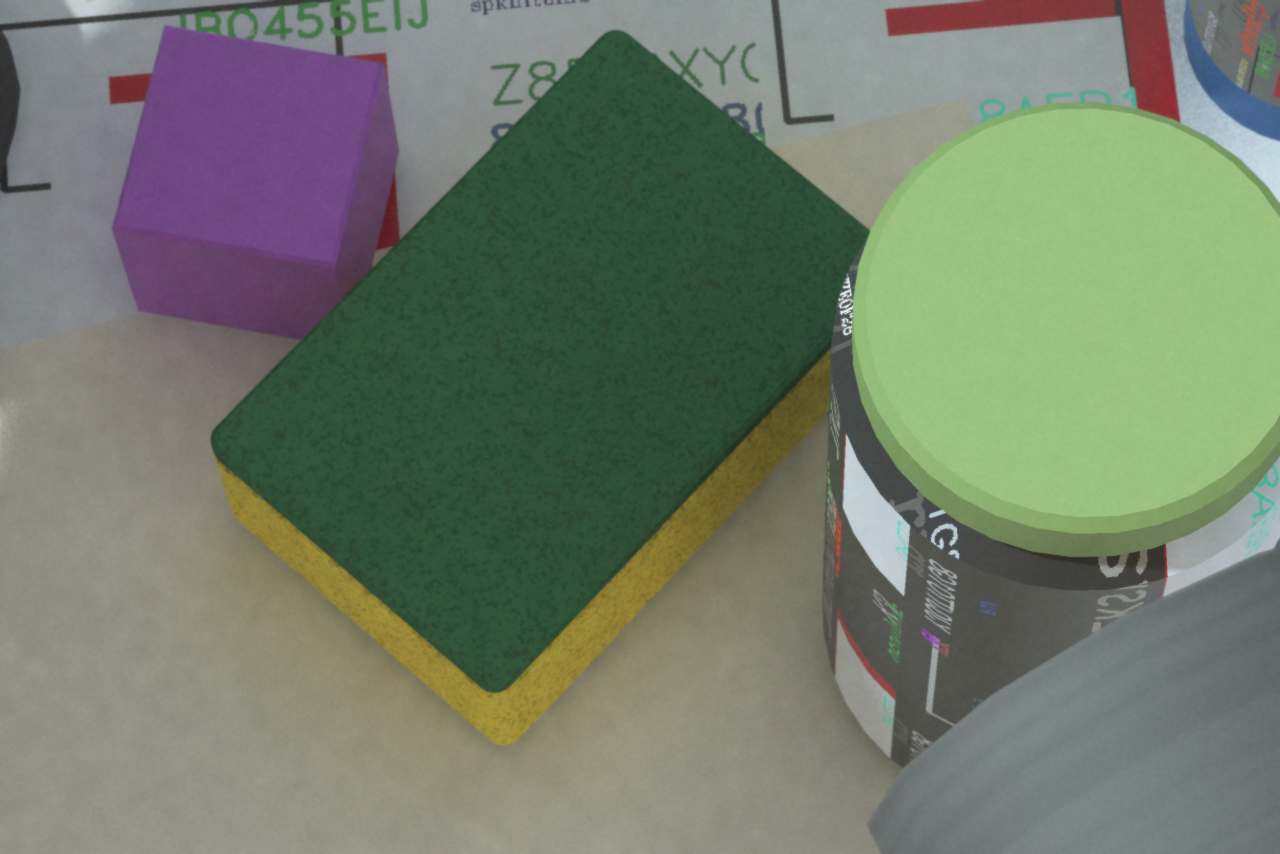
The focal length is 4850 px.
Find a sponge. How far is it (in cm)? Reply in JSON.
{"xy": [549, 386], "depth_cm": 87.1}
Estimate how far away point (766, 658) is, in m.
0.893
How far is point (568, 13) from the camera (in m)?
0.941
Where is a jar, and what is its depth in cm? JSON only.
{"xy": [1043, 404], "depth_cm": 74.5}
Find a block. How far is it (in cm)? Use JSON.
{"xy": [254, 182], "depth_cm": 88.4}
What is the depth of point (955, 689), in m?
0.819
